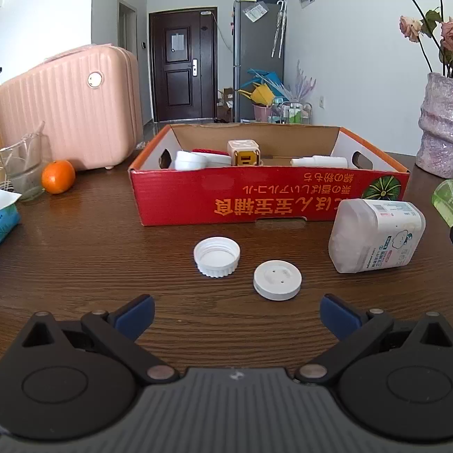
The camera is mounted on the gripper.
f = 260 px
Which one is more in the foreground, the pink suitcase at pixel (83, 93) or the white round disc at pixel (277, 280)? The white round disc
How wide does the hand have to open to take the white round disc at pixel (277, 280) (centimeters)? Roughly 4.0 cm
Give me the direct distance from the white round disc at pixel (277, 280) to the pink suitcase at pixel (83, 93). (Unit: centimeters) Roughly 42.3 cm
